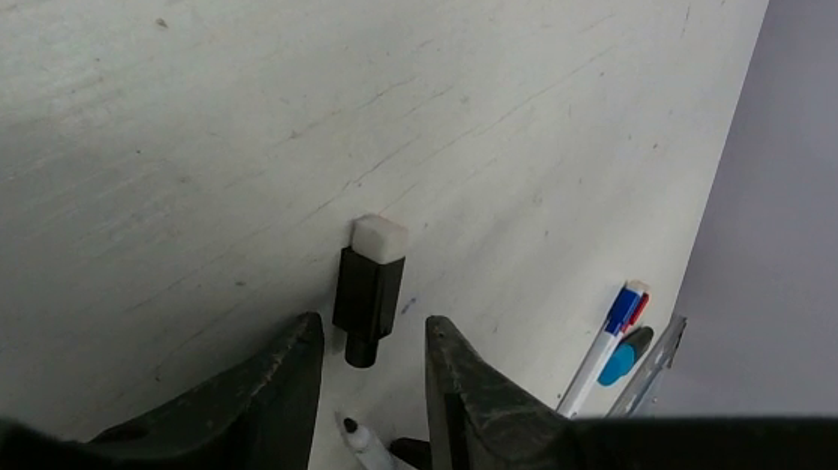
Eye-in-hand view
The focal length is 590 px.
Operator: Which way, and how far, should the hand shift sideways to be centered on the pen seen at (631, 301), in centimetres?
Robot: right 16.8
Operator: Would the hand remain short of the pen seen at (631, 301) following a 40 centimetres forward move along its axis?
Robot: No.
